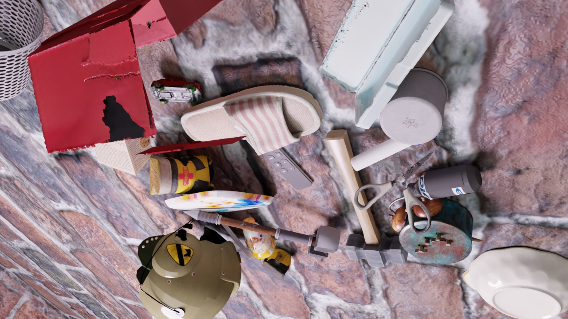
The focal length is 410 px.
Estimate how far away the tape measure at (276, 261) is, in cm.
99.9
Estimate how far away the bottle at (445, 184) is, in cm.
64.5
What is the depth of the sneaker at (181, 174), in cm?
86.9
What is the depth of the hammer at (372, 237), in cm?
75.2
